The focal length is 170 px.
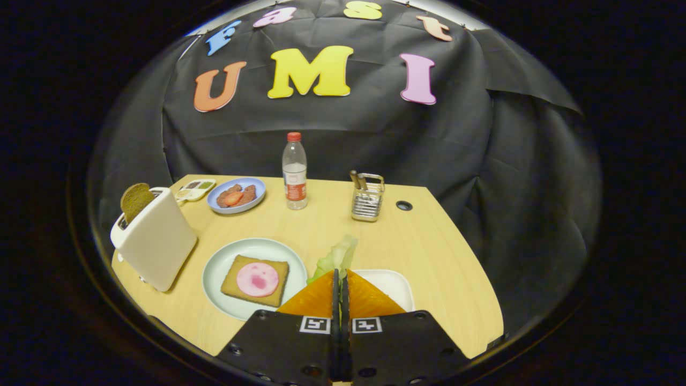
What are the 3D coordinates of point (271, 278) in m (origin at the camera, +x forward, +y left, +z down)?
(0.242, 0.131, 0.162)

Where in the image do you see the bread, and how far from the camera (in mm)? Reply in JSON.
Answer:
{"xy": [255, 280], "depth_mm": 230}

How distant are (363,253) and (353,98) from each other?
0.677 m

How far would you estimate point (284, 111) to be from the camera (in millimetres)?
632

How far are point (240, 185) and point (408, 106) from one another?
793 millimetres

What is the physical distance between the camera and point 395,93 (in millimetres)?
607

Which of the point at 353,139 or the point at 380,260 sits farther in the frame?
the point at 353,139

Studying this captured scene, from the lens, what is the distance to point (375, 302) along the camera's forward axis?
8.6 centimetres

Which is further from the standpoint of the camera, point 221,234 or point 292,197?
point 292,197

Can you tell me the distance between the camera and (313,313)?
7.2cm

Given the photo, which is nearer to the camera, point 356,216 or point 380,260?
point 380,260

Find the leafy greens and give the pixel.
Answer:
[337,257]

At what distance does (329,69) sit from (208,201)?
0.750 meters

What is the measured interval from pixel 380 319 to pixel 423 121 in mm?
843

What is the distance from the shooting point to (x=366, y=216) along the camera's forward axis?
1.488ft

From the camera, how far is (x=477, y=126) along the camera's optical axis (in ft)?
2.048

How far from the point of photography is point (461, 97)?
0.568 meters

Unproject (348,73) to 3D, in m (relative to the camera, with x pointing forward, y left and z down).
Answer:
(0.553, -0.002, -0.604)

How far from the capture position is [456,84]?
532mm
